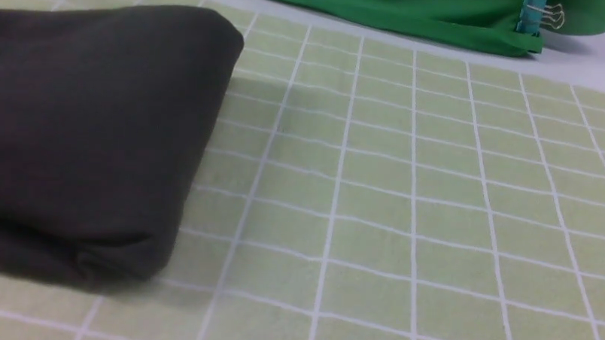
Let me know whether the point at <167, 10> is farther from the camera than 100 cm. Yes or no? No
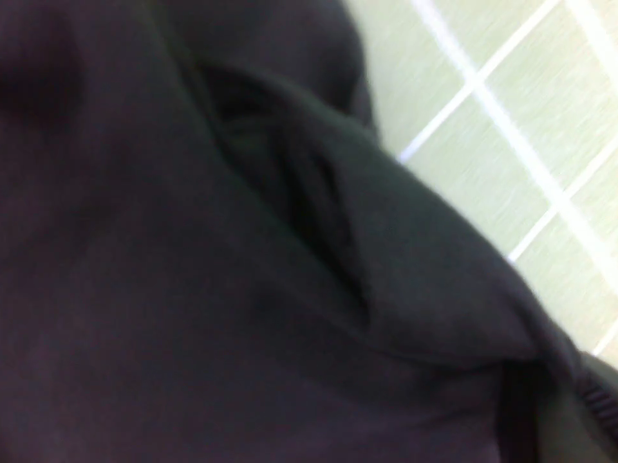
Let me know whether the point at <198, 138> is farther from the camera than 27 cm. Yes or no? No
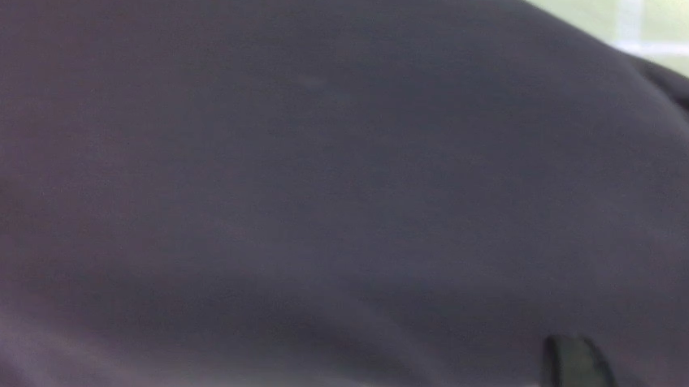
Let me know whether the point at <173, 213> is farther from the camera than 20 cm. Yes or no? Yes
